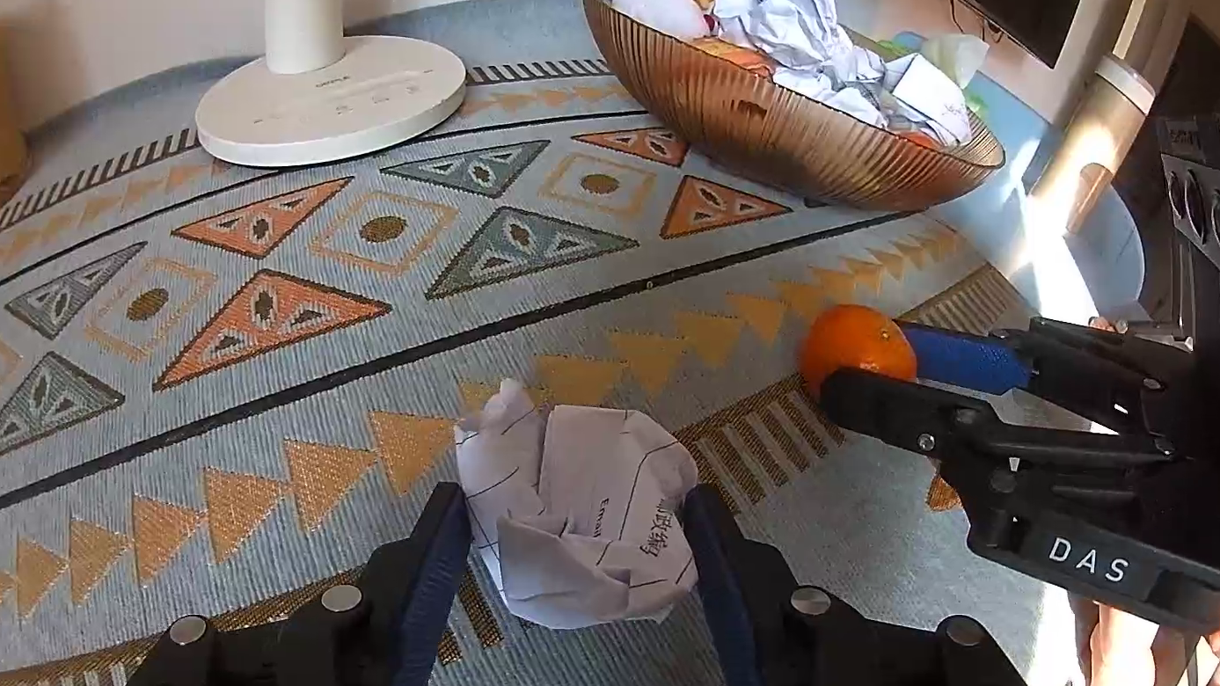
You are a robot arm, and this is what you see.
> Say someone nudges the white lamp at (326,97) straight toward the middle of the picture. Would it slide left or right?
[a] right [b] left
[a] right
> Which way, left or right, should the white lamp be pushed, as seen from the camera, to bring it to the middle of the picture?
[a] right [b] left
[a] right
